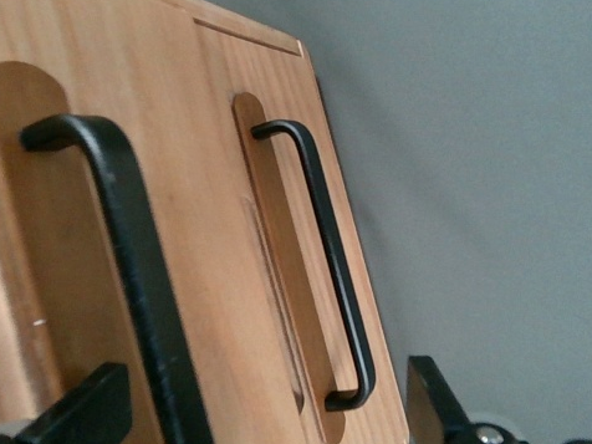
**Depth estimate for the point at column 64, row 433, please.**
about 4.3 in

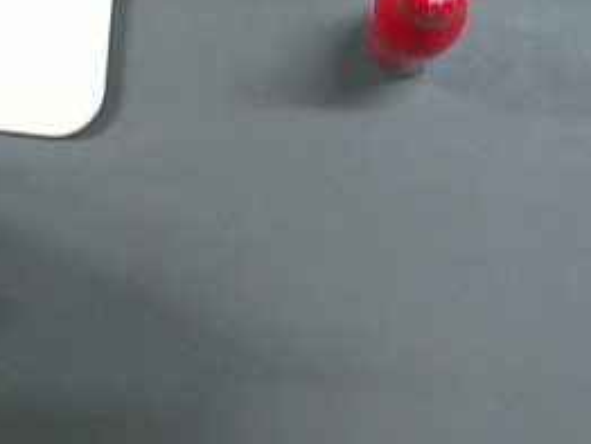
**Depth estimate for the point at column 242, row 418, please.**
about 24.1 in

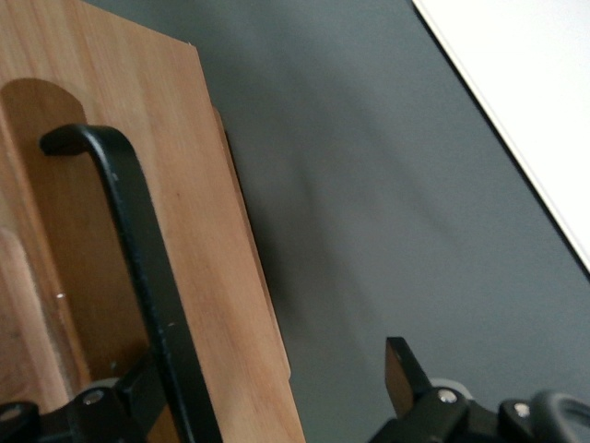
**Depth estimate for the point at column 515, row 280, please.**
about 12.4 in

